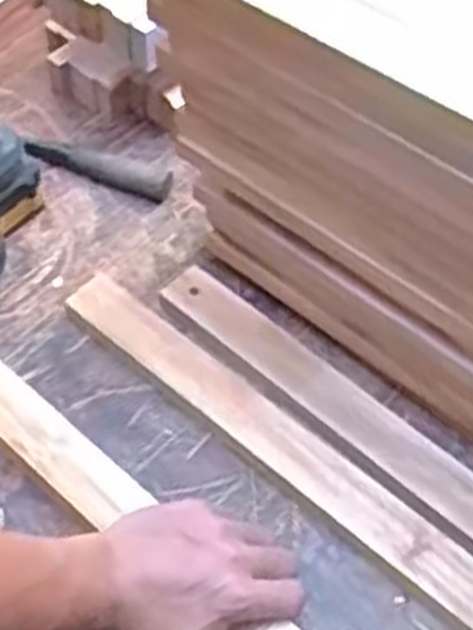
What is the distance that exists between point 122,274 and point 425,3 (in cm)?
42.7

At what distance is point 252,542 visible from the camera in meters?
0.565

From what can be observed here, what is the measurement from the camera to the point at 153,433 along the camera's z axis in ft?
2.243

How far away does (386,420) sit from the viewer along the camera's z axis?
69.8 cm

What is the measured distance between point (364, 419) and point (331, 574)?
12.4 cm

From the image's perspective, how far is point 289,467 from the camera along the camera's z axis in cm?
65.6

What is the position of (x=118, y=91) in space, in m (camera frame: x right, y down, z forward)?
(-0.109, -0.205, 0.866)

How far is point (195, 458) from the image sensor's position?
26.56 inches

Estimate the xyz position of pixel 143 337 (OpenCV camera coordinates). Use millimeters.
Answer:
(-69, 17, 697)

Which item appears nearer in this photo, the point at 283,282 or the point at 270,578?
the point at 270,578

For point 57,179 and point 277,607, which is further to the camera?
point 57,179

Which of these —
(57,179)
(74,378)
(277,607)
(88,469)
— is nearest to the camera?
(277,607)

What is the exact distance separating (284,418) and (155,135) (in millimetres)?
329

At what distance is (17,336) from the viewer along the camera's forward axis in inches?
28.76

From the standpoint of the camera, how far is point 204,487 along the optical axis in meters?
0.663

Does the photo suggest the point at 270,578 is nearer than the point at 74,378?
Yes

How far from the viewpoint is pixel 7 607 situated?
0.443m

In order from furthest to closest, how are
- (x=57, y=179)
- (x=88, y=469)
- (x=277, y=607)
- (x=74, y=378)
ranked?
(x=57, y=179), (x=74, y=378), (x=88, y=469), (x=277, y=607)

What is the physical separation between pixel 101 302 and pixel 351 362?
0.198 metres

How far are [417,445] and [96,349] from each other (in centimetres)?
25.0

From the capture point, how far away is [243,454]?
66.9cm

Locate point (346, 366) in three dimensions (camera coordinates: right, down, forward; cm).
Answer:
(8.3, 4.0, 72.5)

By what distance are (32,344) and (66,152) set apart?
0.197 meters
